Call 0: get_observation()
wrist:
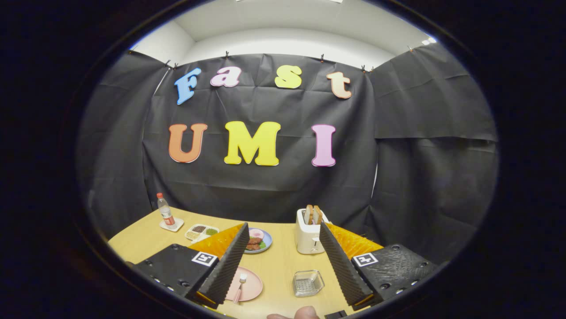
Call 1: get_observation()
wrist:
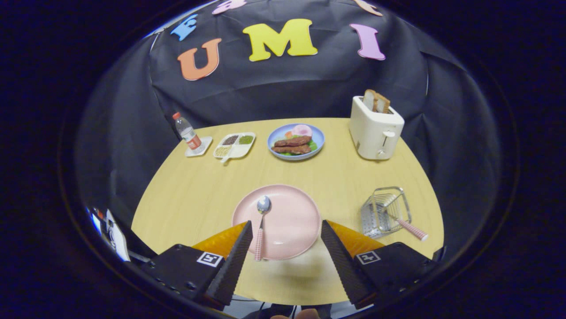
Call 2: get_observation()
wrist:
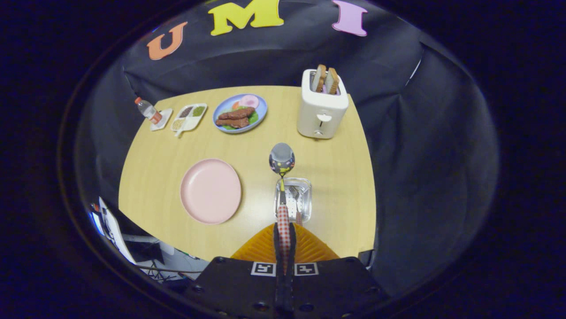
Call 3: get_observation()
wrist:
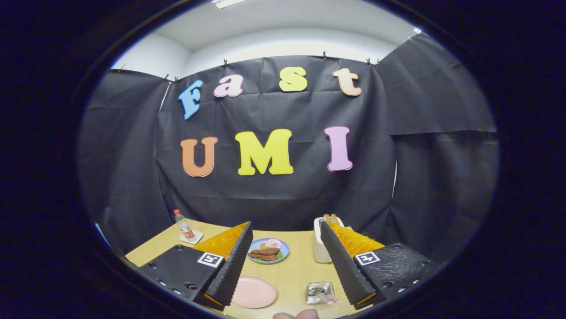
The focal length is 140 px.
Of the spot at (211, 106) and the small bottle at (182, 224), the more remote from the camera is the spot at (211, 106).
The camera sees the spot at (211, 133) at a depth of 85.2 centimeters.
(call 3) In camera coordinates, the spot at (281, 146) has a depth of 84.0 centimeters.
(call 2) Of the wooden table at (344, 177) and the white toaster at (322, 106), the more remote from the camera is the wooden table.
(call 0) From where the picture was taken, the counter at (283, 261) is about 42.0 centimeters away.
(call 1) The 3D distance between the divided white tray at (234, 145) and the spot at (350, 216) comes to 47.7 centimeters.
